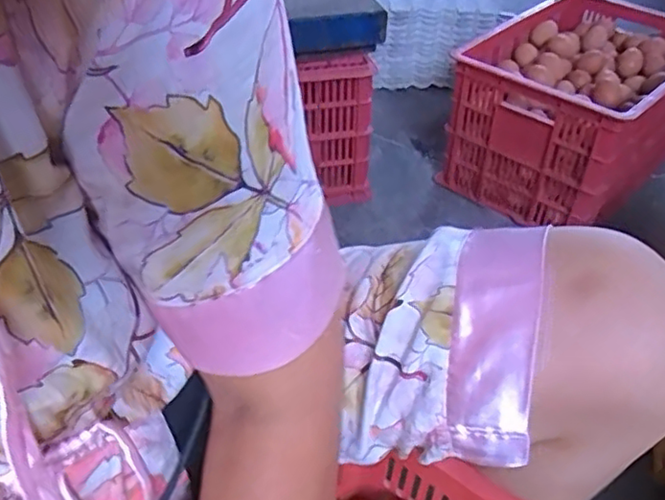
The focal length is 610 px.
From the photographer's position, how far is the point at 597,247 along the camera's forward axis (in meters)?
0.324

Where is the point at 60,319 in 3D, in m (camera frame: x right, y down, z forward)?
(-0.091, 0.023, 0.207)

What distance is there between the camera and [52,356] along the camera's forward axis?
21.7 centimetres

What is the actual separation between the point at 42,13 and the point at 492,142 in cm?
97.6

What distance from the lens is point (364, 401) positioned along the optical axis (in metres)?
0.365

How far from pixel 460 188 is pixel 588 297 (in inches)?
34.95

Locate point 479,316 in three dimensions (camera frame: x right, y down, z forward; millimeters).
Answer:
(80, 36, 331)

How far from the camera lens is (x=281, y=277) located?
24.7 cm

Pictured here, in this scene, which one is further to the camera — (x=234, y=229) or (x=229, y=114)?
(x=234, y=229)

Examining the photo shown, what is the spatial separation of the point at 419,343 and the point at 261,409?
105 mm

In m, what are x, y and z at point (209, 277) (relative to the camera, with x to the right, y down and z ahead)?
(-0.047, 0.011, 0.233)

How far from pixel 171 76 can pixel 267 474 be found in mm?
182

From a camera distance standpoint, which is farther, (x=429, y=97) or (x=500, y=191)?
(x=429, y=97)

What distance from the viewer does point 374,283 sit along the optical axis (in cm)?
37.8

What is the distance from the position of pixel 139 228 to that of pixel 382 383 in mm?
199

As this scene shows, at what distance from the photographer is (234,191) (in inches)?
8.66

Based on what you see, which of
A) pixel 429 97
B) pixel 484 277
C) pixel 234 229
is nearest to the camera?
pixel 234 229

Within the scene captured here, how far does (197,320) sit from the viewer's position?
246mm

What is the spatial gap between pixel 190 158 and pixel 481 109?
3.023 feet

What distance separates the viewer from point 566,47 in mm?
1152

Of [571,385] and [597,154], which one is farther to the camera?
[597,154]

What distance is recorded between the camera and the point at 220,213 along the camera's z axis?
22.2 centimetres

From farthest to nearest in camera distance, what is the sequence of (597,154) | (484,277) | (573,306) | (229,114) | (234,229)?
1. (597,154)
2. (484,277)
3. (573,306)
4. (234,229)
5. (229,114)
